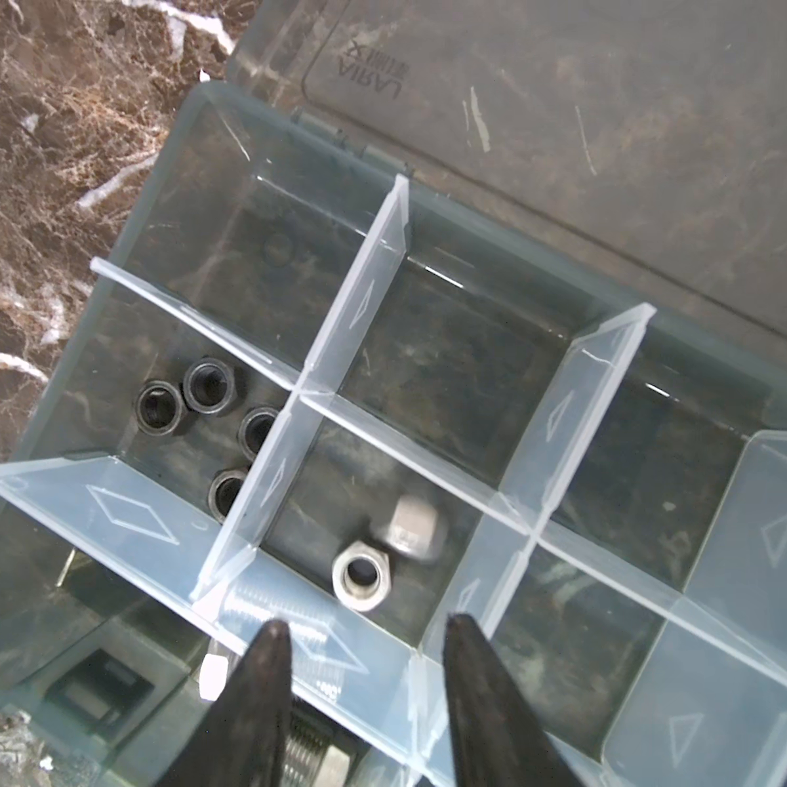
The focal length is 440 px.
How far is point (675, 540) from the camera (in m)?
0.162
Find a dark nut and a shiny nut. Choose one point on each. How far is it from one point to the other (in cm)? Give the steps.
Dark nut: at (213, 395), depth ~ 17.8 cm
Shiny nut: at (362, 564), depth ~ 17.0 cm
Gap across the image ~ 8.5 cm
Depth gap = 17.8 - 17.0 = 0.8 cm
Distance = sqrt(gap across the image**2 + depth gap**2) = sqrt(8.5**2 + 0.8**2) = 8.5 cm
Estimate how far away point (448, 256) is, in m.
0.163
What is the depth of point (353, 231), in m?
0.177
